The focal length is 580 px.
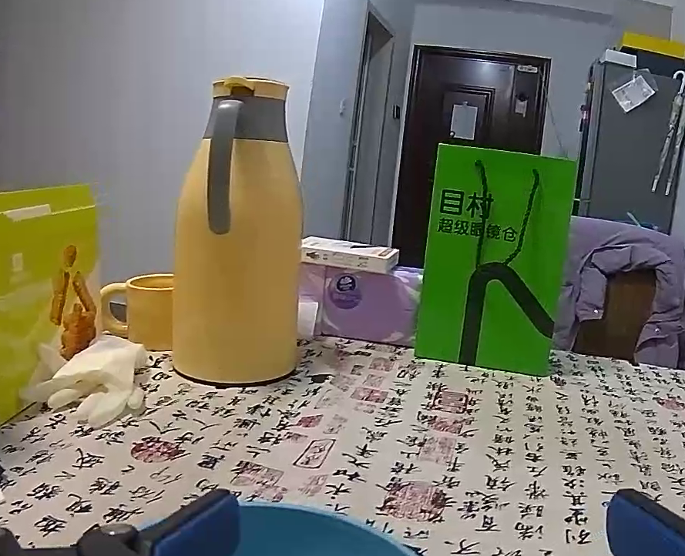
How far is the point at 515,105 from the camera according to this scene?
475.3cm

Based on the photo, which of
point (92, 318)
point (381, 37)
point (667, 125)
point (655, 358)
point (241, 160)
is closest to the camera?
point (241, 160)

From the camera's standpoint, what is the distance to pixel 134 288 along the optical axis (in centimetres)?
68.7

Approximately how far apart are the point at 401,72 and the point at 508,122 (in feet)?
3.36

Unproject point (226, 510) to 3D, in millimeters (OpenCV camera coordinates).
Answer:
(-29, 54, 127)

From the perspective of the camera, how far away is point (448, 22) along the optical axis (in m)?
4.76

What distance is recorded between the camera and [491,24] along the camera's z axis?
466.3 cm

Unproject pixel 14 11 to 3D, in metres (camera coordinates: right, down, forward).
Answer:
(-2.410, -1.968, 3.350)

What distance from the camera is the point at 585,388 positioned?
0.66 meters

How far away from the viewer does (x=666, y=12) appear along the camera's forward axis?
127.55 inches

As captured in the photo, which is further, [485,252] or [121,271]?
[121,271]

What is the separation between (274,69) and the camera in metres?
2.94

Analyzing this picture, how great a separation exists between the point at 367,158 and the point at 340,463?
13.472 feet

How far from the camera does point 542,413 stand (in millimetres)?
572

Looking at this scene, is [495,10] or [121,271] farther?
[495,10]

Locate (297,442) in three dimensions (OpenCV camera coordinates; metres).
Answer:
(-0.041, 0.140, 0.481)

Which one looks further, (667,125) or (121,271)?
(121,271)

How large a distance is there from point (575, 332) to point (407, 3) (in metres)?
4.11

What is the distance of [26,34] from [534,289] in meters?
4.04

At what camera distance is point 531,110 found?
15.475ft

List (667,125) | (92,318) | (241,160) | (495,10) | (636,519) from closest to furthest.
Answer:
(636,519)
(241,160)
(92,318)
(667,125)
(495,10)

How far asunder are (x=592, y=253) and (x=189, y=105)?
2.48m

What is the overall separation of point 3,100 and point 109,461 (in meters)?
4.06
